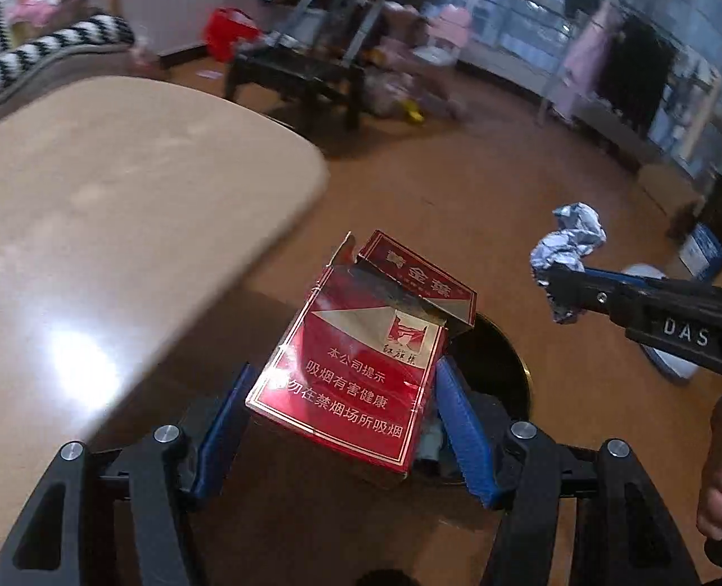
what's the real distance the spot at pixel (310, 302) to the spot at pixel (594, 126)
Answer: Close to 339.8 centimetres.
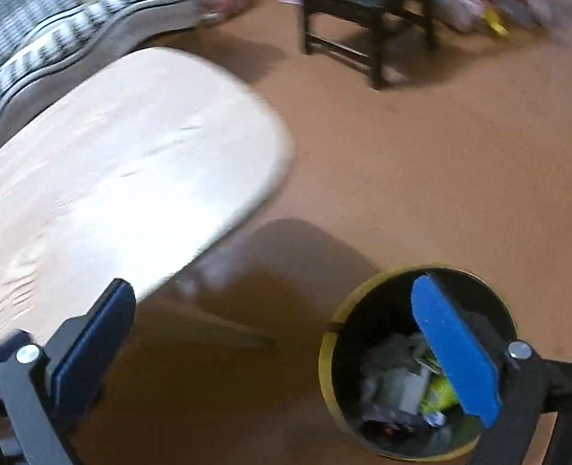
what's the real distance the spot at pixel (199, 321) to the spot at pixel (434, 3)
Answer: Close to 138.7 centimetres.
